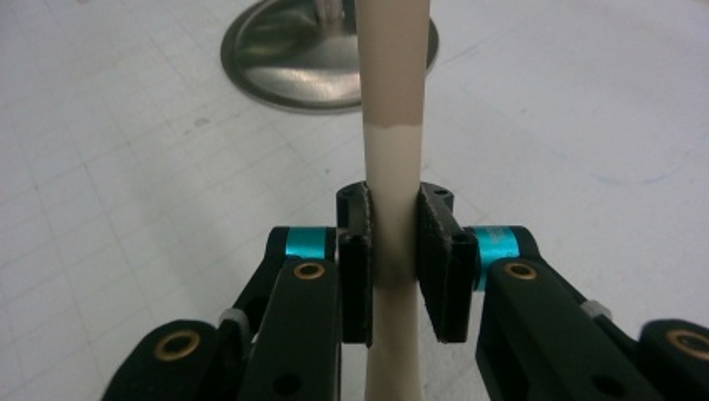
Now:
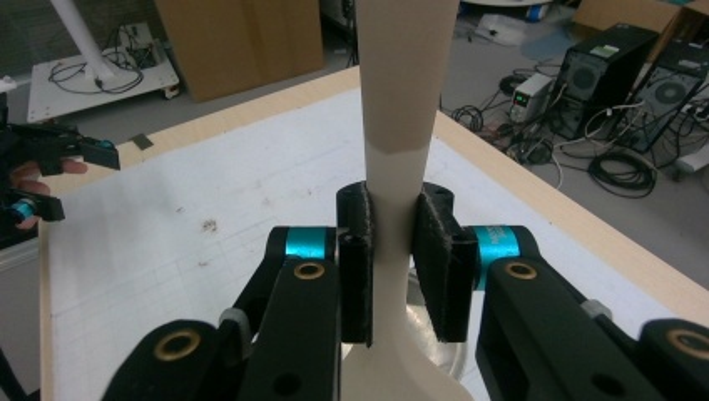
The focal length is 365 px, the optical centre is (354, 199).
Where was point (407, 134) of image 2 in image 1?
moved
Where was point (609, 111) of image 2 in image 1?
out of view
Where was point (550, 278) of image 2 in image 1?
on the gripper
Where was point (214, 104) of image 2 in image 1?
out of view
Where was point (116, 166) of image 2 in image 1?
out of view
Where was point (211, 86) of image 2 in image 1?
out of view
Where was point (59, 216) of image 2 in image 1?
out of view
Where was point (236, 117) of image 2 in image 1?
out of view
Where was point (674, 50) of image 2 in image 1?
out of view
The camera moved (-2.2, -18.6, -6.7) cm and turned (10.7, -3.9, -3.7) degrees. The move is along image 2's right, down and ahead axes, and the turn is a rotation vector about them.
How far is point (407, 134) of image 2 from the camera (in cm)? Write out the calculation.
In image 1: it moved, so can't triangulate
Depth by eye ~ 8.3 cm
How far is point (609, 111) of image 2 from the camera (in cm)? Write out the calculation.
In image 1: out of view, so can't triangulate
Depth by eye ~ 139.8 cm
